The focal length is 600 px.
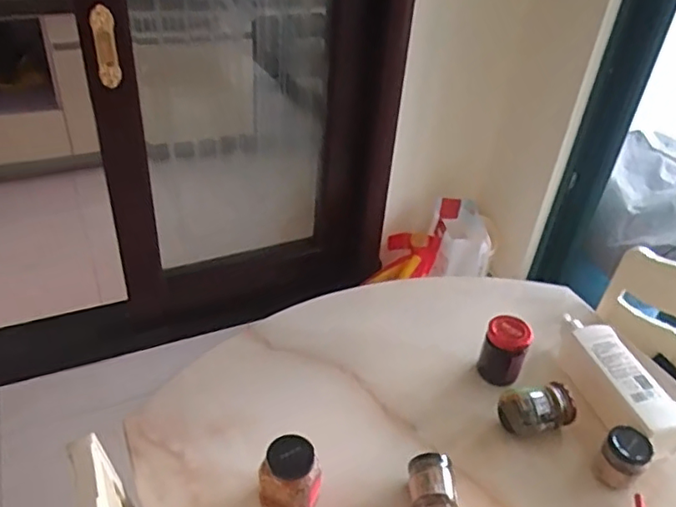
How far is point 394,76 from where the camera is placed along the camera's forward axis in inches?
81.85

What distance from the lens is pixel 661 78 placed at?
2.46 metres

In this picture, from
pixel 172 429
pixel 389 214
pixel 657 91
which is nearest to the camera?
pixel 172 429

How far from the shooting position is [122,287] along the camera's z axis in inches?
76.70

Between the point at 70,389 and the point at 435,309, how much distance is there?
118.0 cm

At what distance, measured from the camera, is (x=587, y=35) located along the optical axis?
1.86 metres

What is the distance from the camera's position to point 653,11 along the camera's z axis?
1.65 metres

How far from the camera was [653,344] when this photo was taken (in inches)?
42.49

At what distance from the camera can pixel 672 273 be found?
1031 millimetres

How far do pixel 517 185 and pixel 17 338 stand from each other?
1.68m

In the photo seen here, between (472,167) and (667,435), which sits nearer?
(667,435)

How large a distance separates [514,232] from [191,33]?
1.33 metres

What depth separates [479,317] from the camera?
104.6cm

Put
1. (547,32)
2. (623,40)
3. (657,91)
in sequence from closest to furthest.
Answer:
(623,40) → (547,32) → (657,91)

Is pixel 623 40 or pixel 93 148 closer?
pixel 623 40

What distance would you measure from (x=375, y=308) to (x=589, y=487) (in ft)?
1.42

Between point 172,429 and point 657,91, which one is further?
point 657,91

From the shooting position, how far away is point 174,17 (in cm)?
206.6

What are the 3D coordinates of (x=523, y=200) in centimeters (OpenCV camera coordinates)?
(64.7, -18.5, 208.0)

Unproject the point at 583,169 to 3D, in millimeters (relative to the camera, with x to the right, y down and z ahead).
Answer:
(791, -270, 1917)

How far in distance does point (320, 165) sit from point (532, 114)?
771mm

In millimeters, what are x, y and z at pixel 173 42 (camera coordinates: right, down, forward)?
(-583, -749, 2123)

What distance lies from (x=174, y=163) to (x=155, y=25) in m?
0.58
